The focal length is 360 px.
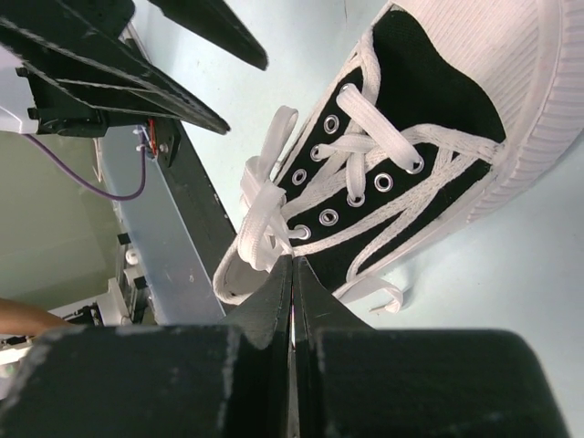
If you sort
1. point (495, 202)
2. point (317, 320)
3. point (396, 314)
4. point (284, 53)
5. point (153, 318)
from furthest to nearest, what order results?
point (153, 318) > point (284, 53) > point (396, 314) > point (495, 202) > point (317, 320)

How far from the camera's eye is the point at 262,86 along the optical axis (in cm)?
29.7

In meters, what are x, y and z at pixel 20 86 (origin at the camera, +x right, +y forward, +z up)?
(-0.303, 0.389, 0.148)

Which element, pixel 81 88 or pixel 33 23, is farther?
pixel 81 88

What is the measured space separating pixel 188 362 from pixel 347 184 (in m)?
0.138

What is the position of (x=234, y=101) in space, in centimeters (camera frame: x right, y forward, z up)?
(-5.9, 34.0, 11.4)

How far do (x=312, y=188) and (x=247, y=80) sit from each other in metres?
0.189

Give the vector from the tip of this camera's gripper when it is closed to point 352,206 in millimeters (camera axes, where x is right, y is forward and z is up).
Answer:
(27, 16, 23)

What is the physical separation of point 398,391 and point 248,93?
1.040 feet

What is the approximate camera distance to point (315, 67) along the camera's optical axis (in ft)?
0.797

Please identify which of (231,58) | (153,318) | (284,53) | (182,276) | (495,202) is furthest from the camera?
(153,318)

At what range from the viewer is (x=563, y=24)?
10.8cm

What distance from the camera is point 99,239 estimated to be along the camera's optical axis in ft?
5.598

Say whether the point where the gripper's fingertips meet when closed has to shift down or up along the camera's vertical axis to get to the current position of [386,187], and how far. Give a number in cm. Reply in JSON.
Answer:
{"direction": "up", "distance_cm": 3.2}

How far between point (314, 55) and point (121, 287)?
1.017 meters

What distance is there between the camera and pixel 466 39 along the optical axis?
0.421ft

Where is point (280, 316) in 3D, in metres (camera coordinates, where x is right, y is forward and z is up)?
(-0.004, 0.083, -0.022)

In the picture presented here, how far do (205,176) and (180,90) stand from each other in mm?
275

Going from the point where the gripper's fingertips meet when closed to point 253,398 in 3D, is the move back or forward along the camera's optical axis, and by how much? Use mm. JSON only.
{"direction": "back", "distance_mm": 100}

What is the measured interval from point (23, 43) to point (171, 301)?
0.618 metres

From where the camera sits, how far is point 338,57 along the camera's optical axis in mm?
225

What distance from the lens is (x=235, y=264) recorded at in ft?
0.797

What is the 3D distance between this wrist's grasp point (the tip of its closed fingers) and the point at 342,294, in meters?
0.078

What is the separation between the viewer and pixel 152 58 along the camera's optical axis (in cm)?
48.0

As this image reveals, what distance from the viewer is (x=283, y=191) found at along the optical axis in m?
0.152

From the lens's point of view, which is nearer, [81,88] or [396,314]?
[81,88]
